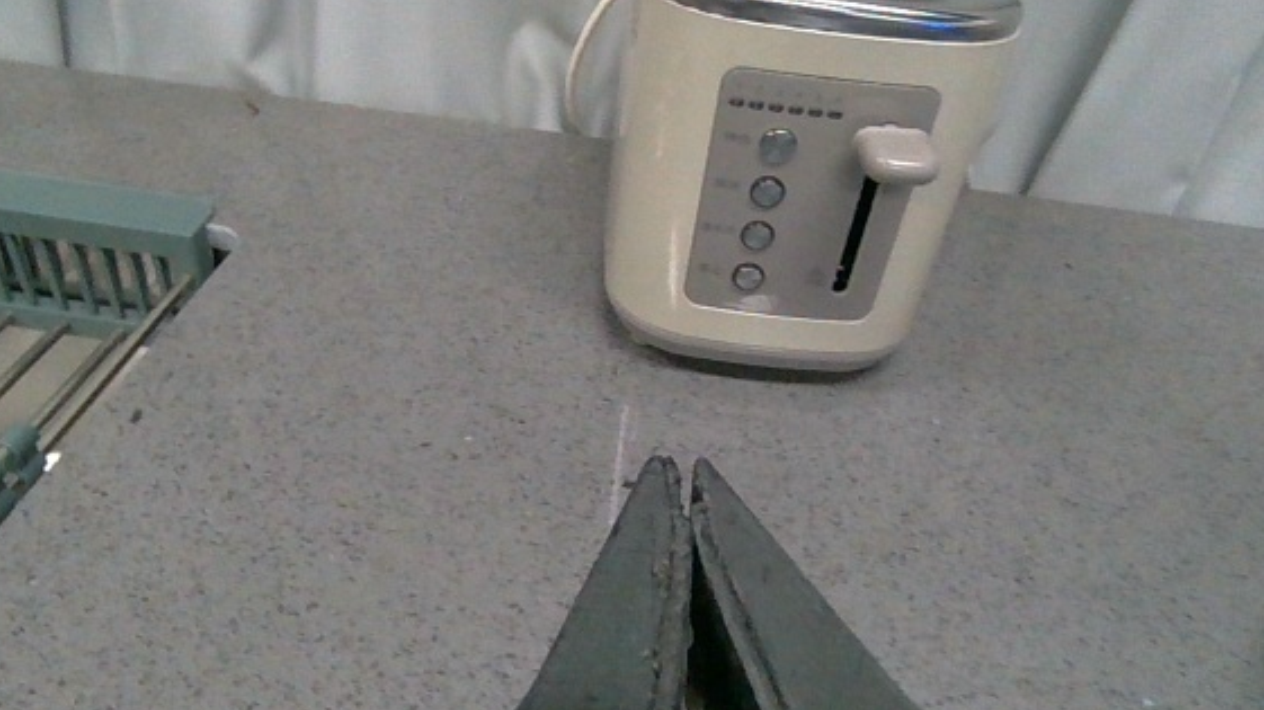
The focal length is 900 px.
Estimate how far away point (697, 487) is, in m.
0.095
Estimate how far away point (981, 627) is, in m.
0.329
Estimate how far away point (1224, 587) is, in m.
0.354
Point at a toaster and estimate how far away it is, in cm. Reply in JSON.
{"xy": [816, 59], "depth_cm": 33.5}
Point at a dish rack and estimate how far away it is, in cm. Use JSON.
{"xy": [25, 285], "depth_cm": 55.4}
